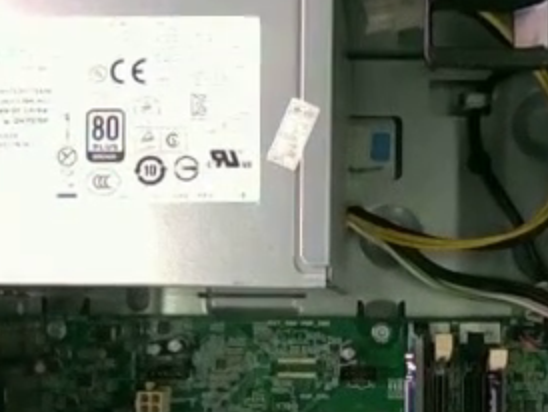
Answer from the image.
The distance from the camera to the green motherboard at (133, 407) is 12.7 inches.
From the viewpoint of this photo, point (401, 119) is 13.2 inches away.
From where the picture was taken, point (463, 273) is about 12.3 inches away.
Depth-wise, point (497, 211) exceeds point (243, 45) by 5.4 inches.
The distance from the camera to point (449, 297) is 12.5 inches.
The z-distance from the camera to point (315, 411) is 12.3 inches.
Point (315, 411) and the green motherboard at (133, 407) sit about 2.9 inches from each other.
